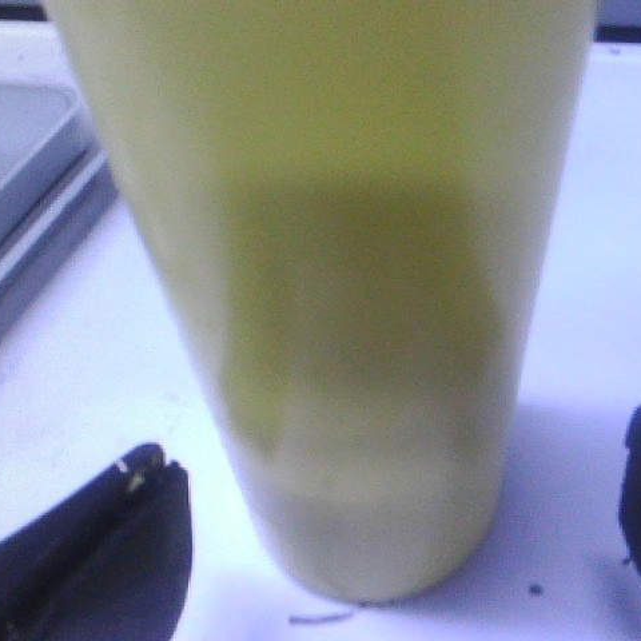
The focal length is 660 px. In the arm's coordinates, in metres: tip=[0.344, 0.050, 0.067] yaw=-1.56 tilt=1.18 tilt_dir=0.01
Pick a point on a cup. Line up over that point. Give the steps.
Cup: pixel (335, 167)
Spot straight below the gripper: (404, 485)
Gap right in the image ≈ -0.006 m
Gap up in the image ≈ -0.001 m
Image right, in the arm's axes = (cos(yaw), sin(yaw)) = (cos(-1.56), sin(-1.56)) = (0.011, -1.000)
Image up, in the arm's axes = (-sin(yaw), cos(yaw)) = (1.000, 0.011)
Move = gap right * image right + gap up * image up = -0.006 * (0.011, -1.000) + (-0.001) * (1.000, 0.011) = (-0.001, 0.006) m
Goal = tip + move = (0.344, 0.050) + (-0.001, 0.006) = (0.343, 0.056) m
Distance to move = sqrt((-0.001)^2 + 0.006^2) = 0.006 m
Lined up already (within 0.02 m)? 0.006 < 0.02, so yes
